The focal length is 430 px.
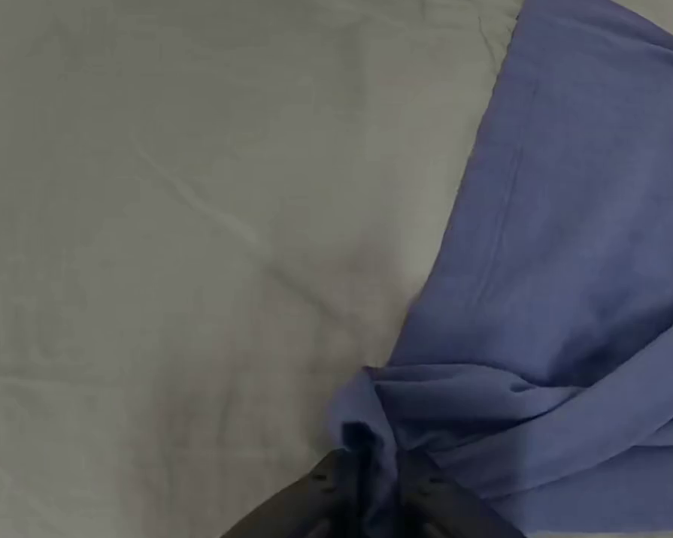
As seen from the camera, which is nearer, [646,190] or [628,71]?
[646,190]

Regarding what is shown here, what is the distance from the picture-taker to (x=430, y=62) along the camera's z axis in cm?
19.6

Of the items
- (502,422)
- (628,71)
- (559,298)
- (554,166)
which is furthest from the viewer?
(628,71)

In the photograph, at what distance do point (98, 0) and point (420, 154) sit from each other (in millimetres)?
265

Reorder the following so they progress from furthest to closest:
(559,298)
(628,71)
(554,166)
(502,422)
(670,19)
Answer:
1. (670,19)
2. (628,71)
3. (554,166)
4. (559,298)
5. (502,422)

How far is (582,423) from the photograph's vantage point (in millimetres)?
120

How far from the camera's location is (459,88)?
18.8cm

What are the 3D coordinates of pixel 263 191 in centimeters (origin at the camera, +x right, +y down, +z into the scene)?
(-2.8, -2.9, 15.9)

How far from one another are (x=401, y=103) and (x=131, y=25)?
0.580 feet

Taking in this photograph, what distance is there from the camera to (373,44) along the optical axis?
20.1 centimetres

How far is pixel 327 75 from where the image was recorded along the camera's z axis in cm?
18.8

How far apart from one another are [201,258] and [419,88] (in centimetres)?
12.4

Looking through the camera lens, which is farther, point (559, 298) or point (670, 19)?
point (670, 19)

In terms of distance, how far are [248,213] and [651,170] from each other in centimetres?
18.9

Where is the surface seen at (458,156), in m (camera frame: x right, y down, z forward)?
(0.050, -0.047, 0.170)

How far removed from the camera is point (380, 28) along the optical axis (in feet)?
0.688

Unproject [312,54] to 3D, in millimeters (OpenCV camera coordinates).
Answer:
(-14, -107, 196)

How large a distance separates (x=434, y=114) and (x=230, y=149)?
89 millimetres

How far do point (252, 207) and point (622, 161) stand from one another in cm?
17.0

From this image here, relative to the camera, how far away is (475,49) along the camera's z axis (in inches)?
8.06

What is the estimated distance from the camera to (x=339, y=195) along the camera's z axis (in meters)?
0.160

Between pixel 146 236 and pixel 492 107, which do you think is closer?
pixel 146 236

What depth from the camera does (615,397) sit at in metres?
0.120
